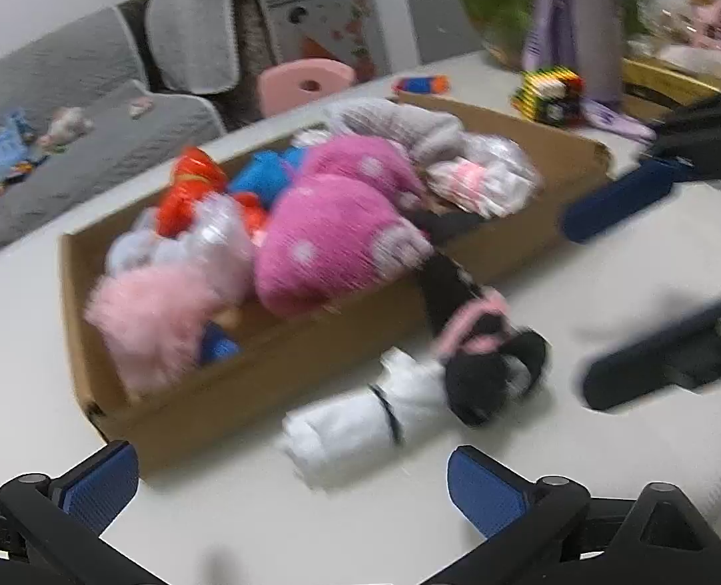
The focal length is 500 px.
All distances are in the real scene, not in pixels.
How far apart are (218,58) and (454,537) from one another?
121.7cm

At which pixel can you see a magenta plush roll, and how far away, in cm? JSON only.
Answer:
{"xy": [332, 230], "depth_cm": 22.4}

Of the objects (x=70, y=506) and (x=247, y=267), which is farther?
(x=247, y=267)

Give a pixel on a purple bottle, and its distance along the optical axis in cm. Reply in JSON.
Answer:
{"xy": [575, 17], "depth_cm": 41.0}

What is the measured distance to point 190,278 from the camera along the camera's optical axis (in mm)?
229

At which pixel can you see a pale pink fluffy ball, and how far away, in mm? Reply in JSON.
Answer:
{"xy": [145, 317], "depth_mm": 209}

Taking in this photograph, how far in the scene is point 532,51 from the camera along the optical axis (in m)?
0.518

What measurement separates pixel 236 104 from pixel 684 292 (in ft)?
3.878

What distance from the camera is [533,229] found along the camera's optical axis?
0.855 ft

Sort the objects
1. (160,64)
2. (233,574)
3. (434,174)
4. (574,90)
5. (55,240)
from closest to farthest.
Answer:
(233,574), (434,174), (574,90), (55,240), (160,64)

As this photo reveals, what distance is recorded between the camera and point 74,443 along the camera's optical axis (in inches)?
8.90

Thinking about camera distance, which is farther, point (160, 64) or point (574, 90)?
point (160, 64)

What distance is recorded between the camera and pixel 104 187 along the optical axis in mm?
1056

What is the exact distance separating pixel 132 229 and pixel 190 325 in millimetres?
187

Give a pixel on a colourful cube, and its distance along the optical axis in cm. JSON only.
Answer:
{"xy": [548, 94], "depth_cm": 41.6}

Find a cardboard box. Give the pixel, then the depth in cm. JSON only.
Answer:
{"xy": [272, 377], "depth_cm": 20.6}

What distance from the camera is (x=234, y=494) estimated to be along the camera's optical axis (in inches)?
7.51

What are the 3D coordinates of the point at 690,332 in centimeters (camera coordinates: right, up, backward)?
(8.4, -0.8, -10.5)

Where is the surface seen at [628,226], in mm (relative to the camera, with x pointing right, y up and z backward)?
(182, 47, -302)

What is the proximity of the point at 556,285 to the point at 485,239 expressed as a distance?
0.058m

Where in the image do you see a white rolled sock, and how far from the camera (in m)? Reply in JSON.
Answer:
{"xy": [345, 430], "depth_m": 0.182}

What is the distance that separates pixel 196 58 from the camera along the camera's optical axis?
1109 mm

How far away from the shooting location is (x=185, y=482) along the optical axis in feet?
0.651
